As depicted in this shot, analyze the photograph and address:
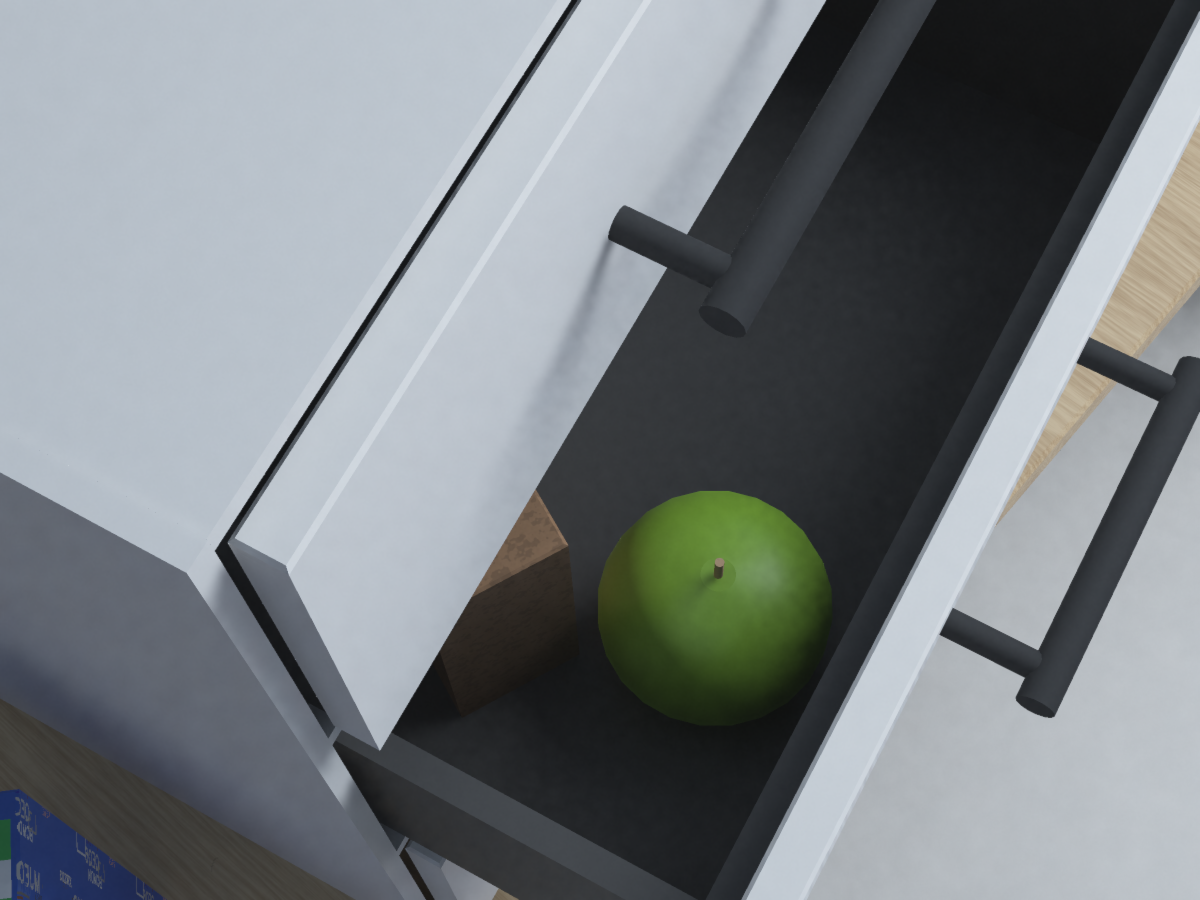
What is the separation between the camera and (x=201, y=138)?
0.352 meters

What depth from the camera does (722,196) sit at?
65.0 cm

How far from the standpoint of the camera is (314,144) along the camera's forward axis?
1.153 feet

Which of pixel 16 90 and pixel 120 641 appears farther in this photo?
pixel 120 641

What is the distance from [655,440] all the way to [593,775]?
0.105 metres

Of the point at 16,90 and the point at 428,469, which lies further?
the point at 428,469

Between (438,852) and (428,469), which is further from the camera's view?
(438,852)

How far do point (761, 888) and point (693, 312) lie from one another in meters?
0.236

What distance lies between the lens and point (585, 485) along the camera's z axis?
614mm

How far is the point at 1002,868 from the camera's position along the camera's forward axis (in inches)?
60.45

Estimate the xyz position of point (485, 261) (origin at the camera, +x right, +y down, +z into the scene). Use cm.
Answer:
(-2.0, -3.3, 35.3)

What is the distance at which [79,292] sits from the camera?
0.342 metres

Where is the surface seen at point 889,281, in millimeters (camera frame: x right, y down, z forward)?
(91, -53, 638)

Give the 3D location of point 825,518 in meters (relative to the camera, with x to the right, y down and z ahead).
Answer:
(0.068, 0.021, 0.609)

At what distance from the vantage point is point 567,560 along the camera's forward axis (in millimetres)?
513

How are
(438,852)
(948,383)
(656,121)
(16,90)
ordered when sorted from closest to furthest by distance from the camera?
(16,90)
(656,121)
(438,852)
(948,383)

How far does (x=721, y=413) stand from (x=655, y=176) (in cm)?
19.3

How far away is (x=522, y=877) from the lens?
1.729 feet

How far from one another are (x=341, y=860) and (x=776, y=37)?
28.4 centimetres

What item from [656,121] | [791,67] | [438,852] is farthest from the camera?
[791,67]

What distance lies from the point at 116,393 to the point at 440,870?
0.289m

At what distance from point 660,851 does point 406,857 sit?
0.305 feet

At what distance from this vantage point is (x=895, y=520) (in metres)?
0.608
